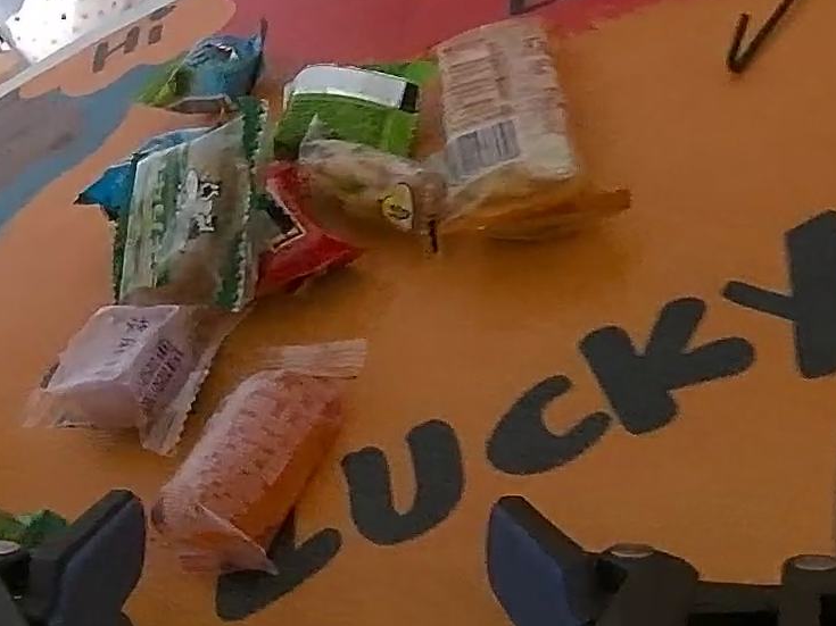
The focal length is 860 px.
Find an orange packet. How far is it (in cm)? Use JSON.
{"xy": [257, 466], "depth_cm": 20.2}
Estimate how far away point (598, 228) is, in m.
0.225
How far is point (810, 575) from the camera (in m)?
0.079
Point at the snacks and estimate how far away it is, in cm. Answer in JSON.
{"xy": [342, 159], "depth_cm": 25.6}
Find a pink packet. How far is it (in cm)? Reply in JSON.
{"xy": [132, 369], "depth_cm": 23.1}
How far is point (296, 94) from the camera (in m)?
0.292
